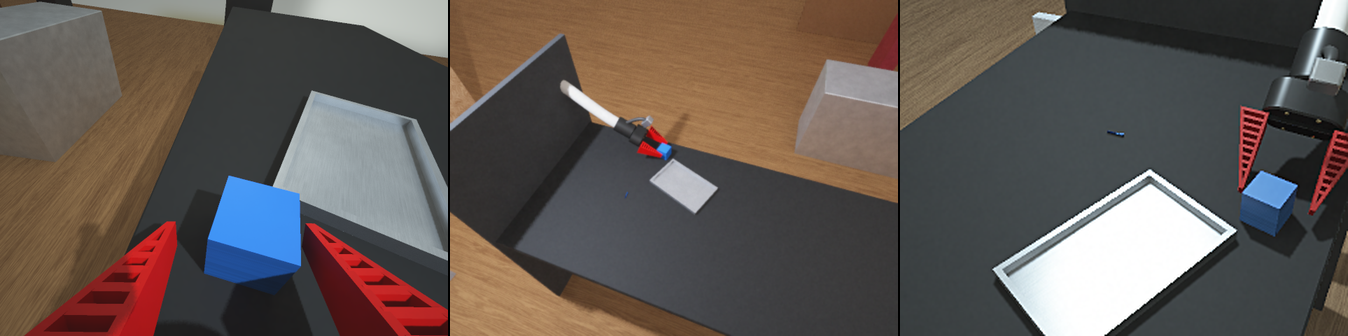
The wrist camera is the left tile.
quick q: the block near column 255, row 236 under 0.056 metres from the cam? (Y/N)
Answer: N
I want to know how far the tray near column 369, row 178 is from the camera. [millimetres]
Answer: 194 millimetres
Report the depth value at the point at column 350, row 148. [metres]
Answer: 0.227 metres
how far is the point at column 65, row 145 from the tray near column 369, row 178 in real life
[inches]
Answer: 52.8 inches
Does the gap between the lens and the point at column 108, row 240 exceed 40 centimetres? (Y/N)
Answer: Y
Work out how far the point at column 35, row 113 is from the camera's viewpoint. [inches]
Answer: 35.8 inches
